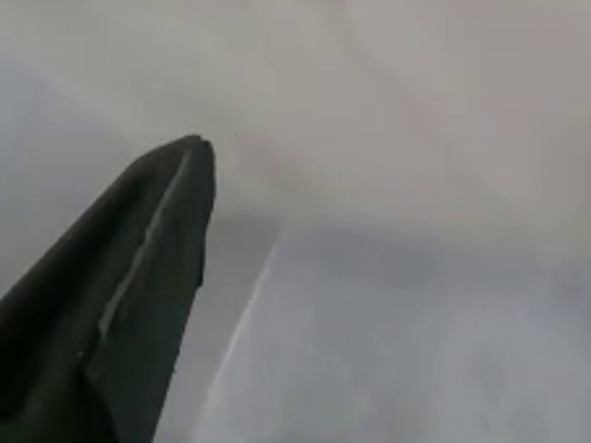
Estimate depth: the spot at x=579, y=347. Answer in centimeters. 85.5 cm
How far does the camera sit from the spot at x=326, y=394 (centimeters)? 102.8 cm
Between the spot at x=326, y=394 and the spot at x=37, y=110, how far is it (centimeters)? 44.2 cm
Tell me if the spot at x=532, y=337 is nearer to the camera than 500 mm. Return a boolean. False
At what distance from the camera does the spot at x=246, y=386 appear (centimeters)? 110.3 cm
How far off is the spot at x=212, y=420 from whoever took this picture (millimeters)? 1107 mm
